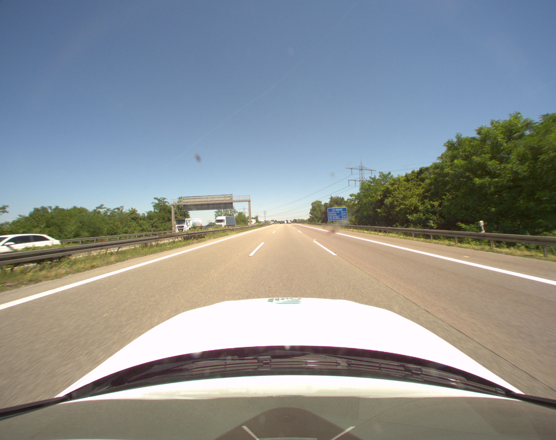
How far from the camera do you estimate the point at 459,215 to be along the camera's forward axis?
51.3ft

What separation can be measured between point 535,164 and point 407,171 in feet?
63.3

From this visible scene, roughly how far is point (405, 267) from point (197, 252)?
9266 millimetres

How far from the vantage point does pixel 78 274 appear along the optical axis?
264 inches

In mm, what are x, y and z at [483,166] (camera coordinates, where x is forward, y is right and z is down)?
(13811, 13369, -3437)

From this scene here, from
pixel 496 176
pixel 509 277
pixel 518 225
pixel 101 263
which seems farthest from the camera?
pixel 496 176

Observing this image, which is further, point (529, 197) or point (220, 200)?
point (220, 200)

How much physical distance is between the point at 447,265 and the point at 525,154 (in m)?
12.9

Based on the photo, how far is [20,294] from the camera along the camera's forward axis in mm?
4674

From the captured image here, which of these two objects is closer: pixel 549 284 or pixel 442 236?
pixel 549 284

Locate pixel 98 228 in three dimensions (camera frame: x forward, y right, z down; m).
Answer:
(31.50, -27.70, 1.43)

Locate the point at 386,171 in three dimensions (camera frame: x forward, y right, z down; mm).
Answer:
(35407, 17772, -7898)

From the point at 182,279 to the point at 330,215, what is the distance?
151 ft

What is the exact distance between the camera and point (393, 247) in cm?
1083

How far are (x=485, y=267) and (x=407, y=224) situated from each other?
19.3 meters

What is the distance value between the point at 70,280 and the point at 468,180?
22.1m

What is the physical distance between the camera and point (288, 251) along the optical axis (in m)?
10.4

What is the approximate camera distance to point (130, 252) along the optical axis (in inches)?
404

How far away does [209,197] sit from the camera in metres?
50.9

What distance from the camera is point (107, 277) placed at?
615cm

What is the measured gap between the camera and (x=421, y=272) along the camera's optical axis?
19.1ft

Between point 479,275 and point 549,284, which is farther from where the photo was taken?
point 479,275

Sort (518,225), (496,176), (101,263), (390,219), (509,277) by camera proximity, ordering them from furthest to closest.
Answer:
1. (390,219)
2. (496,176)
3. (518,225)
4. (101,263)
5. (509,277)
